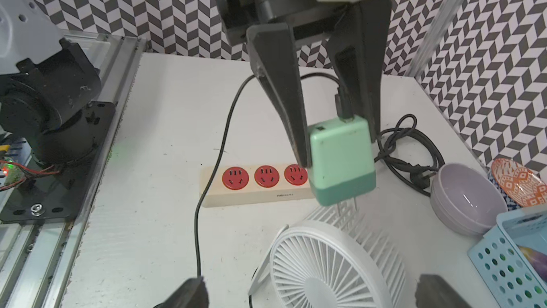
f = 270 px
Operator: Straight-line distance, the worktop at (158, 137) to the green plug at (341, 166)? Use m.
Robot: 0.368 m
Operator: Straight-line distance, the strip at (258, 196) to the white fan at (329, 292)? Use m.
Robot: 0.174 m
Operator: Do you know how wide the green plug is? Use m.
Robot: 0.038 m
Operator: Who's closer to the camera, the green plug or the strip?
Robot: the green plug
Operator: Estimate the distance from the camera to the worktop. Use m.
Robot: 0.434 m
